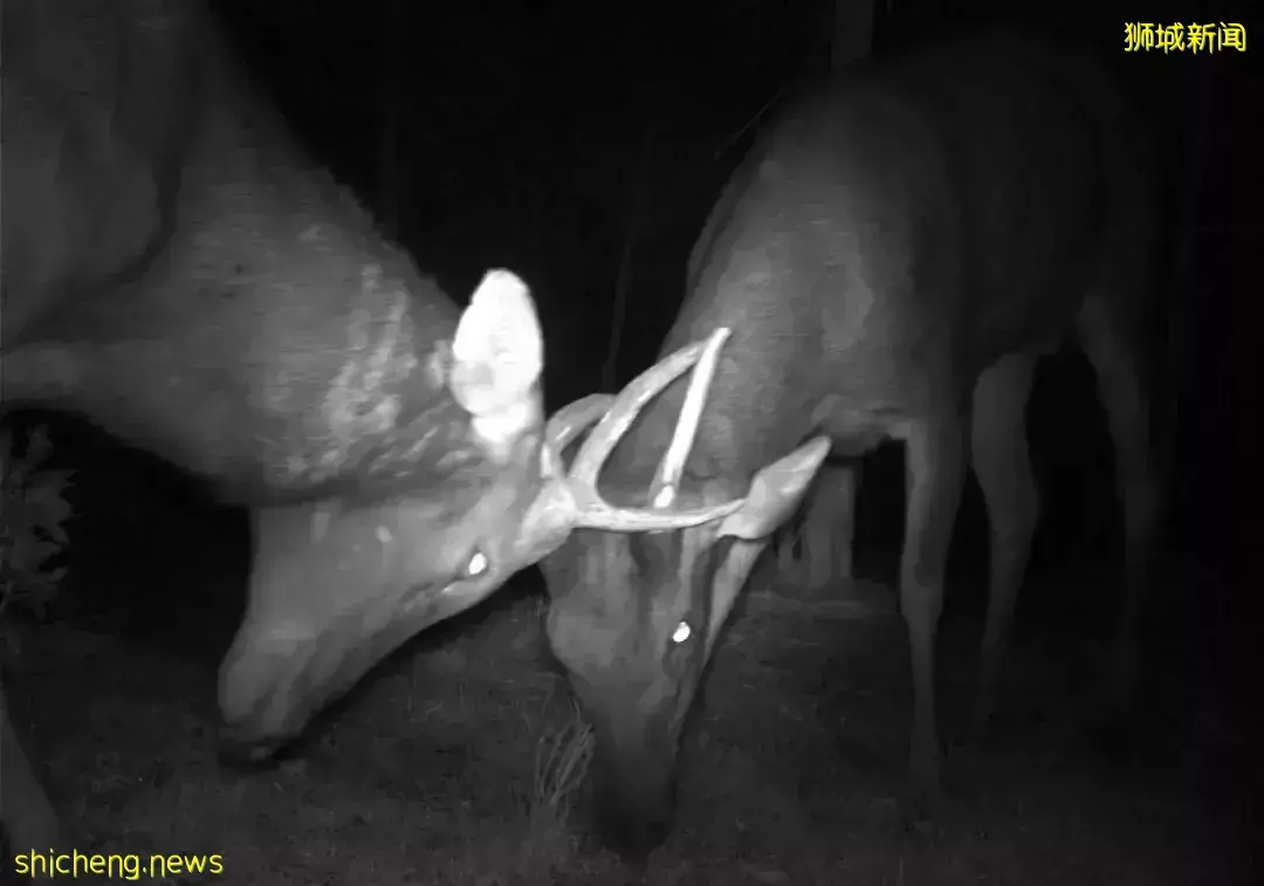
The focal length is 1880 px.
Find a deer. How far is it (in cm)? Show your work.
Pixel: (857, 358)
Endpoints: (598, 825), (1085, 61)
Apparent size = √((1085 − 598)² + (825 − 61)²) = 906 px
True size ≈ 108.0 cm
Distance from the camera = focal length × true size / apparent size = 1880 × 108.0 / 906 = 224.1 cm
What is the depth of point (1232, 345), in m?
2.107
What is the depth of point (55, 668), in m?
2.068
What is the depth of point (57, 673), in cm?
206.4
